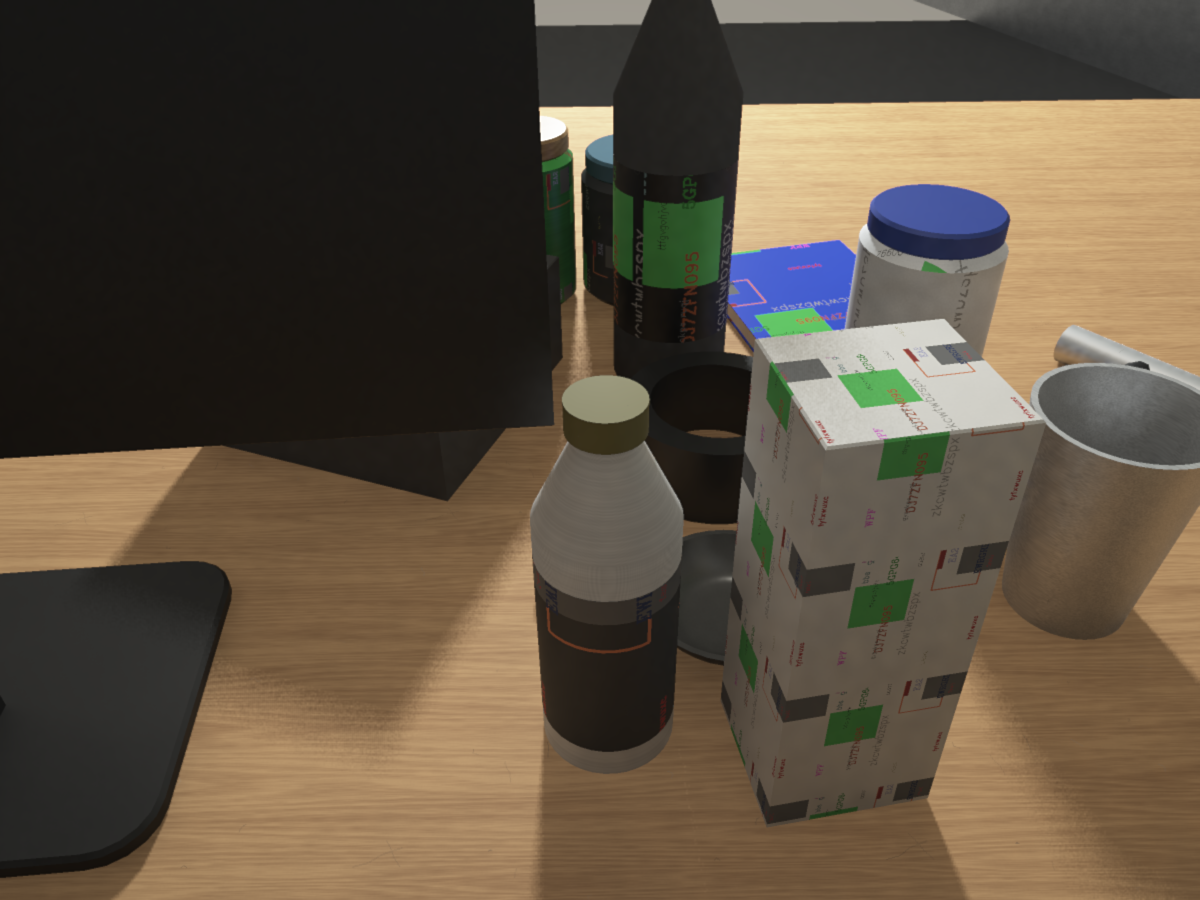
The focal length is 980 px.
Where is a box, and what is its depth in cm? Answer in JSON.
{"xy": [865, 558], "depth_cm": 30.9}
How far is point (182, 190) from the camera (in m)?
0.31
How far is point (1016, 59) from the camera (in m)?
4.12
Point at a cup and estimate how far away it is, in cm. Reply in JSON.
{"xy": [1101, 500], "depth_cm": 41.4}
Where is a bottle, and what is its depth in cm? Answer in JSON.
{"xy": [607, 583], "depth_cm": 34.7}
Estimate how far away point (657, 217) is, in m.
0.58
